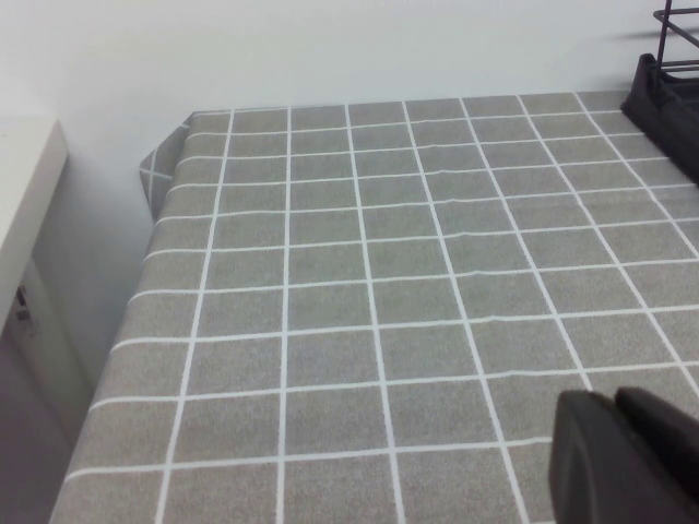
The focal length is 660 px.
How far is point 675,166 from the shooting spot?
0.469m

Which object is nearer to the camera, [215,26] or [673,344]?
[673,344]

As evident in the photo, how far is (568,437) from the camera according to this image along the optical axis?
0.103 metres

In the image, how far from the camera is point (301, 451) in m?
0.297

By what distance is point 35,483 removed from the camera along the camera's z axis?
2.046ft

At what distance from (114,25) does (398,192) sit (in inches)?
10.41

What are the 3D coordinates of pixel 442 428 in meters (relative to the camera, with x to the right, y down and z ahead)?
(0.045, 0.073, 0.304)

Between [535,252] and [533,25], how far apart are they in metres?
0.228

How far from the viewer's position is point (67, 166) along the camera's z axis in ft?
1.950

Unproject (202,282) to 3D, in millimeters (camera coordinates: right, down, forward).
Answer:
(-85, 7, 393)

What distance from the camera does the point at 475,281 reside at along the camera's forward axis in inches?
15.10

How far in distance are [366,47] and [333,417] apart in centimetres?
34.1

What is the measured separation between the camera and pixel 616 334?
0.345 m

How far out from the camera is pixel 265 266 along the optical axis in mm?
403

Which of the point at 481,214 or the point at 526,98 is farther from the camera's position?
the point at 526,98

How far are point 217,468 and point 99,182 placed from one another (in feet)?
1.289

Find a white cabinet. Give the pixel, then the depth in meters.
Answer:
[23,206], 0.472 meters

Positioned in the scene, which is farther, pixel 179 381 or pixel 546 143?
pixel 546 143
